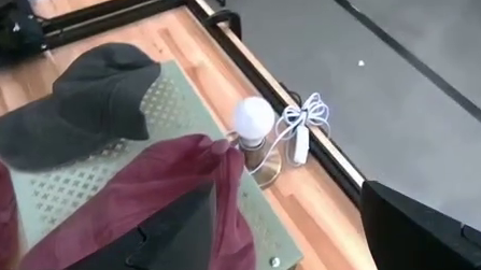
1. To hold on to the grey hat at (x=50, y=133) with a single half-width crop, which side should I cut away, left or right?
right
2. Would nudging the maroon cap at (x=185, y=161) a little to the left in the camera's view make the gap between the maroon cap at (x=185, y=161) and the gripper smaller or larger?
larger
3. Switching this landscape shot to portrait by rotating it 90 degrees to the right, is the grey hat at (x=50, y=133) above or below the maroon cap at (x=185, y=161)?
above
